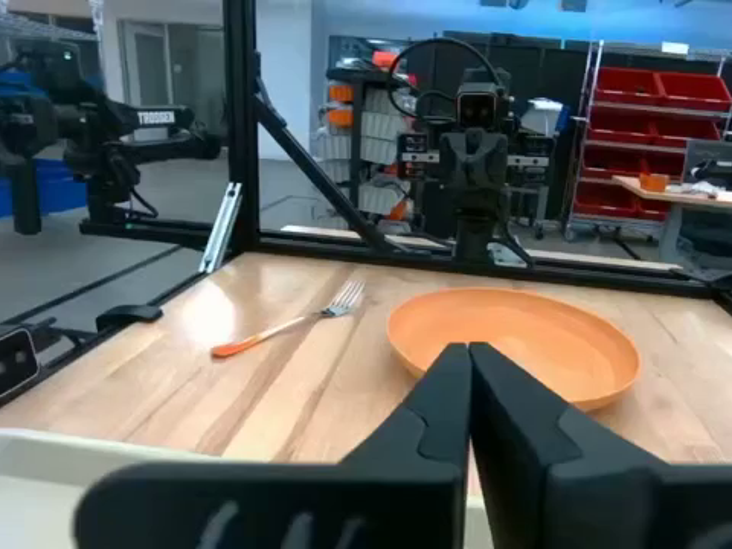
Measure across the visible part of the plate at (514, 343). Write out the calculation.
Physical size ≈ 24.2 cm
Opposite edges: (390, 316), (640, 368)
Apparent size = sqrt((640 - 390)^2 + (368 - 316)^2) = 255 px
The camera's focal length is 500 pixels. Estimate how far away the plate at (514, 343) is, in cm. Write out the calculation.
Depth = focal length * physical size / apparent size = 500 * 24.2 / 255 = 47.5 cm
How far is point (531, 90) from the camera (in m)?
3.737
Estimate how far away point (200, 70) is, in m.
4.765
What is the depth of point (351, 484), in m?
0.035
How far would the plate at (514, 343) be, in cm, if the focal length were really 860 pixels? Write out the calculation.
Depth = focal length * physical size / apparent size = 860 * 24.2 / 255 = 81.6 cm
